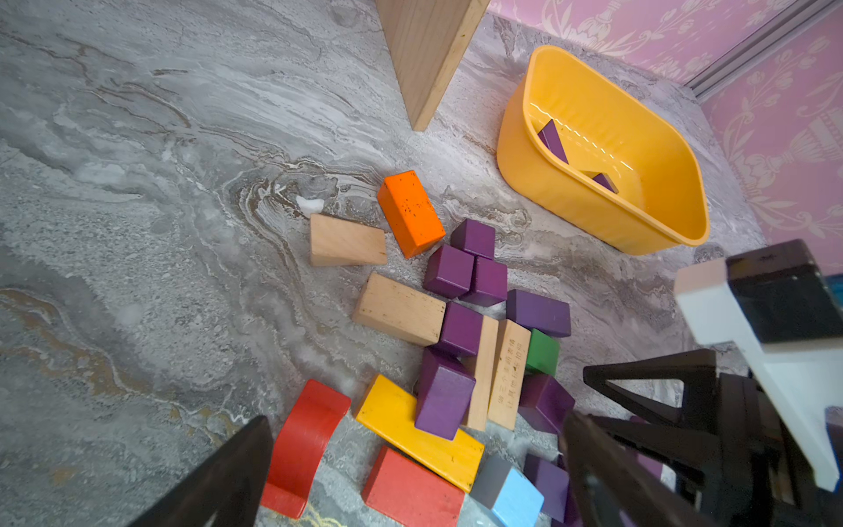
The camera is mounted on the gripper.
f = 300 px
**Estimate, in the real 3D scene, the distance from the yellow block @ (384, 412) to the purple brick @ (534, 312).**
approximately 15.2 centimeters

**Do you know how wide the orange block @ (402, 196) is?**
approximately 3.7 centimeters

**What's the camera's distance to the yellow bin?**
approximately 38.6 centimeters

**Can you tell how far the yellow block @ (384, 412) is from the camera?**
approximately 19.3 centimeters

